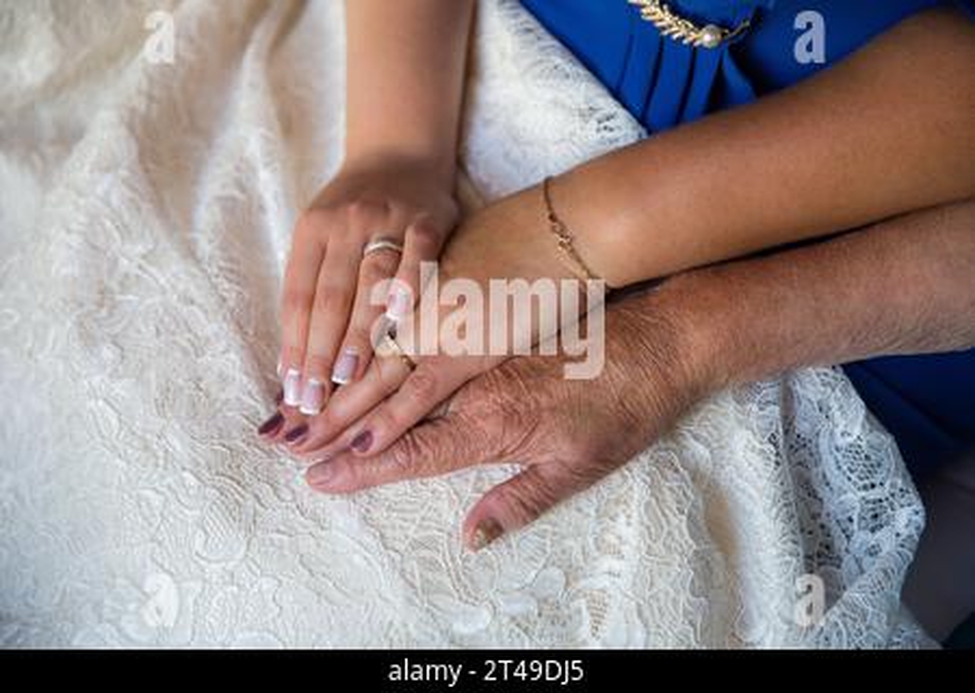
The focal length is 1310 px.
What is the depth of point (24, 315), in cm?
60.2
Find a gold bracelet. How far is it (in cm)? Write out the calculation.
Location: (564, 234)
Edge pixels: (542, 182), (588, 280)
Size in pixels = √((588 - 542)² + (280 - 182)²) = 108 px
Real size ≈ 5.1 cm
Depth = focal length × real size / size in pixels = 1310 × 5.1 / 108 = 61.9 cm
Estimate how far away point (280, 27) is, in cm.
71.7
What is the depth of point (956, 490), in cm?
78.7
